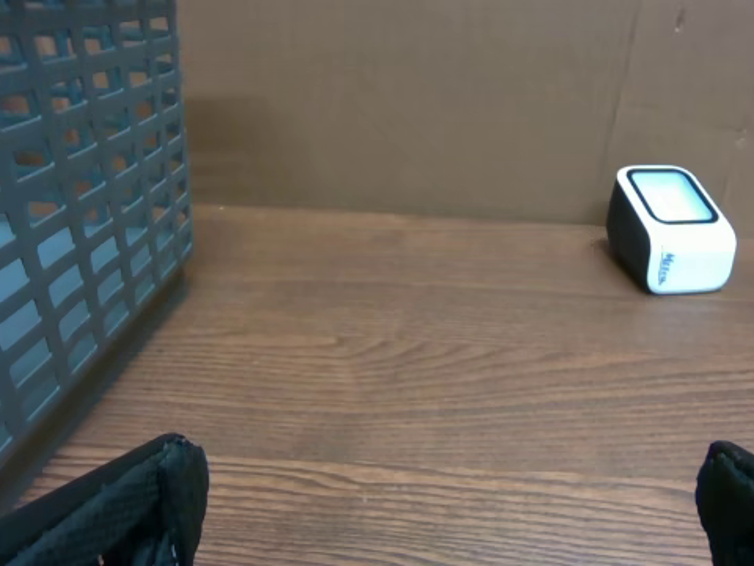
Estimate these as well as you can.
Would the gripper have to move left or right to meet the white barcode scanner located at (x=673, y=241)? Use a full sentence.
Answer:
To grasp the white barcode scanner located at (x=673, y=241), the jaws have to slide right.
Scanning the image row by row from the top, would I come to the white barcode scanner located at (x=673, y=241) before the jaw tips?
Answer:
Yes.
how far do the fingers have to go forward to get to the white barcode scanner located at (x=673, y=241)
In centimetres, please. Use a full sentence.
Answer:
To be level with the white barcode scanner located at (x=673, y=241), the gripper must still advance 36.3 centimetres.
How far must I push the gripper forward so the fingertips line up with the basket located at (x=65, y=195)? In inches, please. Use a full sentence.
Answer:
The basket located at (x=65, y=195) lies ahead of the gripper tips, along the gripper axis, by 7.2 inches.
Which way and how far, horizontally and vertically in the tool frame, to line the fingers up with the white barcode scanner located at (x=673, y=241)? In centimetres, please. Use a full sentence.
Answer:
To center the white barcode scanner located at (x=673, y=241) on the tool axis, the gripper moves 20.7 centimetres to the right and 9.7 centimetres down.
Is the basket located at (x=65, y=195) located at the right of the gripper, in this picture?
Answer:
No.
